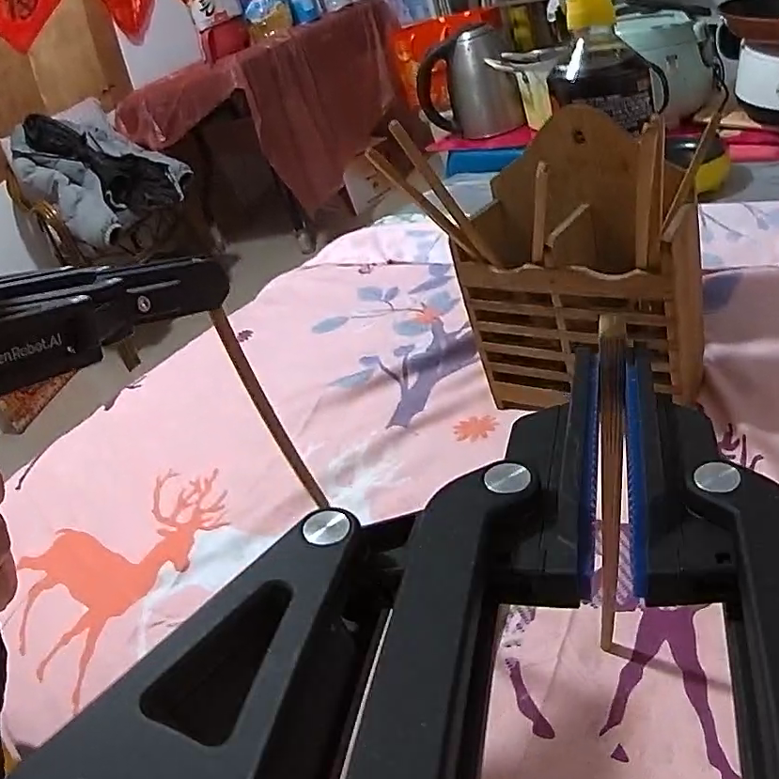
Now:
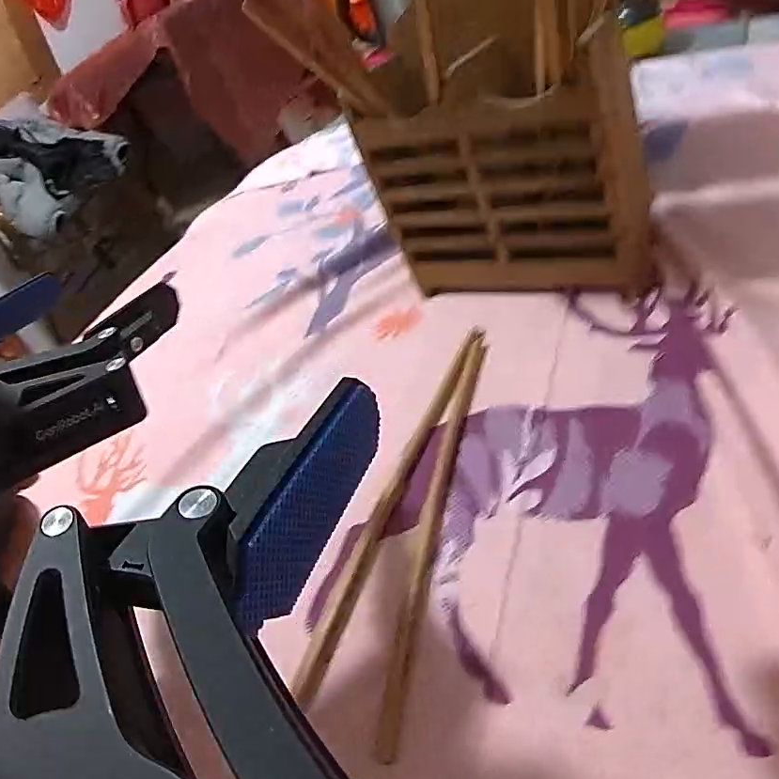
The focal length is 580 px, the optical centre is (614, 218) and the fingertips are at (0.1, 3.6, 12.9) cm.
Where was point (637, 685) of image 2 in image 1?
[652, 733]
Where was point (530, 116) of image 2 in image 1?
[617, 289]
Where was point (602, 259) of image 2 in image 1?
[659, 403]
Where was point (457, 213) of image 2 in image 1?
[540, 350]
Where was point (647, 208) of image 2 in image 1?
[700, 356]
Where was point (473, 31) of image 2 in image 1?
[570, 199]
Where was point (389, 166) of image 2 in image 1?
[485, 303]
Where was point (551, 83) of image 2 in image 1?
[639, 266]
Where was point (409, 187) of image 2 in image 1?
[500, 323]
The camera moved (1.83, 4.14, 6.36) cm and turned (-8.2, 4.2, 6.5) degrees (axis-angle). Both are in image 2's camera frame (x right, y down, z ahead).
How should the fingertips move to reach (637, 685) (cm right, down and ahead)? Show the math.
Match in image 1: (652, 733)
Lens distortion: too large to triangulate
Depth ≈ 13.8 cm
Right of the camera ≈ 0.7 cm
Down from the camera ≈ 14.7 cm
From the fingertips = (right, down, depth) − fingertips = (0.7, 14.7, 13.8) − (0.1, 3.6, 12.9) = (0.6, 11.1, 0.9) cm
Between the fingers? no
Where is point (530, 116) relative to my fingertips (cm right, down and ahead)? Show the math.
Match in image 1: (617, 289)
Lens distortion: small
Corrected for the turn = (617, 289) rotated by (8.2, -4.2, -6.5) degrees = (578, 207)
Parallax in y = 207 − 116 = 91 px
Pixels from centre = 207 − 218 = -11 px
Depth = (focal length × move down − pixels from centre × move ahead) / parallax = (580 × 4.14 − (-11) × 6.36) / 91 = (2401.2 − (-69.96)) / 91 = 2471.16 / 91 = 27.2 cm
Right of the camera = (x − centre x) × depth / focal length = (530 − 614) × 27.2 / 580 = -3.9 cm
Down from the camera = (y − centre y) × depth / focal length = (116 − 218) × 27.2 / 580 = -4.8 cm
From the fingertips = (right, down, depth) − fingertips = (-3.9, -4.8, 27.2) − (0.1, 3.6, 12.9) = (-4.0, -8.4, 14.3) cm
Between the fingers? no
